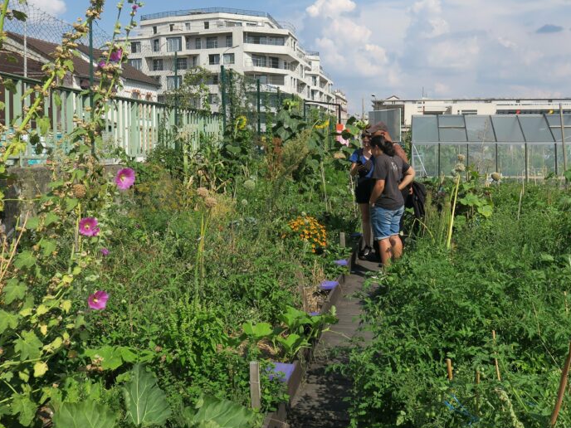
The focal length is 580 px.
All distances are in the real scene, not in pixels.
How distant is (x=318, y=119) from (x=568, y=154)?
580cm

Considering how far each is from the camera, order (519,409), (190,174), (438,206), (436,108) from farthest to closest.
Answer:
(436,108) → (190,174) → (438,206) → (519,409)

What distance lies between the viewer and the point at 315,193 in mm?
9357

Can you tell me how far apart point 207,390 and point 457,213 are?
498 cm

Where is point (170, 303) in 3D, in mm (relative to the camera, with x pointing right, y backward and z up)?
(-778, -4038, -609)

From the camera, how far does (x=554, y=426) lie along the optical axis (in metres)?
2.13

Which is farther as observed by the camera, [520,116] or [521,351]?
[520,116]

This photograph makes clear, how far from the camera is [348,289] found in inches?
245

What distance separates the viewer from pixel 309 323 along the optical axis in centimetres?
423

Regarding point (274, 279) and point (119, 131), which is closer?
point (274, 279)

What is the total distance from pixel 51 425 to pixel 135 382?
2.73 ft

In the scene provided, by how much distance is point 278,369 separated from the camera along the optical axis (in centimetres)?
371

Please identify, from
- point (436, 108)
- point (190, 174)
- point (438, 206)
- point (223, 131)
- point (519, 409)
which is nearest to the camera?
point (519, 409)

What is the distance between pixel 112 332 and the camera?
11.5 feet

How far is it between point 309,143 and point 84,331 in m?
6.99

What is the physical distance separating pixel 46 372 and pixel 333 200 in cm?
639

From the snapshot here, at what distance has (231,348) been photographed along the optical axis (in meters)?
3.52

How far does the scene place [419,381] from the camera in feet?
9.11

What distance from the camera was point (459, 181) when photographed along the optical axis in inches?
270

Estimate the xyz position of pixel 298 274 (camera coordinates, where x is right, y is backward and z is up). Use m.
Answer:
(0.11, -5.07, -0.52)

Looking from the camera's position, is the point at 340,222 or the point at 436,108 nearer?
the point at 340,222

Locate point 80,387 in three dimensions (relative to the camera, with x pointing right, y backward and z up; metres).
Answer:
(-1.01, -3.00, -0.86)

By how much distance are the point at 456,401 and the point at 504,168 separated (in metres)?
11.4
